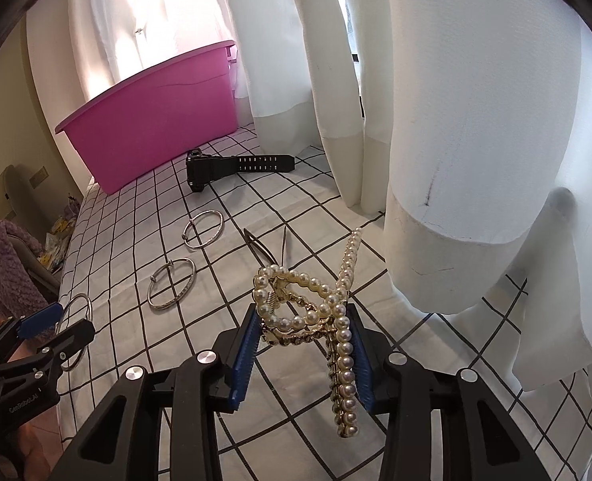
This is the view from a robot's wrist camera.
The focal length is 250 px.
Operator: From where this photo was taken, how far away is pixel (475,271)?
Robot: 0.104 metres
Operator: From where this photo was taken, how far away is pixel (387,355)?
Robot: 0.078 metres
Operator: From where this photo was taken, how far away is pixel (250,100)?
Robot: 0.263 metres
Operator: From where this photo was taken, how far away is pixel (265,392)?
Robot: 0.126 metres
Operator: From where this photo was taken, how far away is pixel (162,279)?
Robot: 0.200 metres
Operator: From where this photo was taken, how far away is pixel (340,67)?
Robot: 0.146 metres
